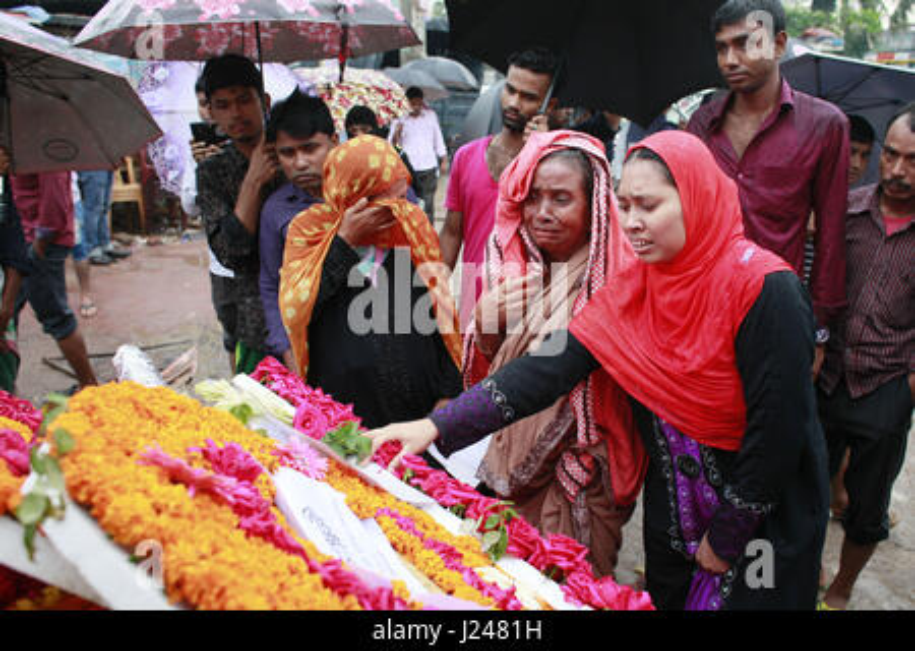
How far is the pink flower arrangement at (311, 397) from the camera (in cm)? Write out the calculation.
Endpoints: (260, 362), (356, 421)
Actual size: about 32.1 cm
Size in pixels = sqrt((356 - 260)^2 + (421 - 362)^2) = 113 px
Focal length: about 640 px
Depth = focal length * actual size / size in pixels = 640 * 32.1 / 113 = 181.8 cm
